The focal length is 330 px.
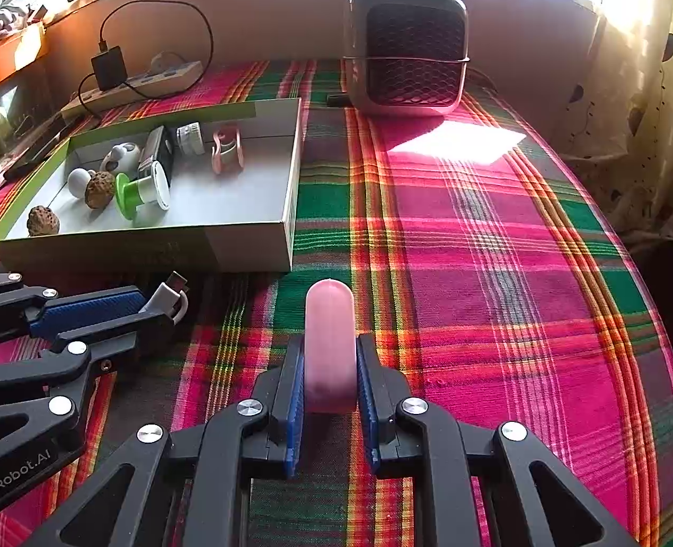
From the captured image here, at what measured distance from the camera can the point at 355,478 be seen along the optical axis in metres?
0.106

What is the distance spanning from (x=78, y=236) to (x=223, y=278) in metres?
0.089

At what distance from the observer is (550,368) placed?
13.1 centimetres

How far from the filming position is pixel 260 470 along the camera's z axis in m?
0.066

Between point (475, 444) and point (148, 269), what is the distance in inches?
6.78

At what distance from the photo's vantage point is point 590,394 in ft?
0.393

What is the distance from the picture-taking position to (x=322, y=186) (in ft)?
0.699

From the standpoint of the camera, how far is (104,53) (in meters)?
0.310

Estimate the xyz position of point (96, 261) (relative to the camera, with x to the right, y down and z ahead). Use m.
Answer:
(-0.140, -0.006, 0.152)

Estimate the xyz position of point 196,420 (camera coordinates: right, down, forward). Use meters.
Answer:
(-0.058, 0.062, 0.118)

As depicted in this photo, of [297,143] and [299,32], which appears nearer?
[297,143]

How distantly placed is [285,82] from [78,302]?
36.7 cm

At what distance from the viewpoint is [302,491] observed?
0.337 feet

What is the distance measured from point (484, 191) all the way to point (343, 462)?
19.9 cm

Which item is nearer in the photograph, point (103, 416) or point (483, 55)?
point (103, 416)

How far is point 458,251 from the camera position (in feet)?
0.580

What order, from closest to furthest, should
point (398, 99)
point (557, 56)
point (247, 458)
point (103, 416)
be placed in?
point (247, 458) < point (103, 416) < point (398, 99) < point (557, 56)

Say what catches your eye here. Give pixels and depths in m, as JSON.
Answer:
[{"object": "box", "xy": [245, 245], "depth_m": 0.149}, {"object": "plaid-covered table", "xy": [488, 278], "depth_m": 0.166}, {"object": "pink capsule-shaped case", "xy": [329, 341], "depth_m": 0.109}]
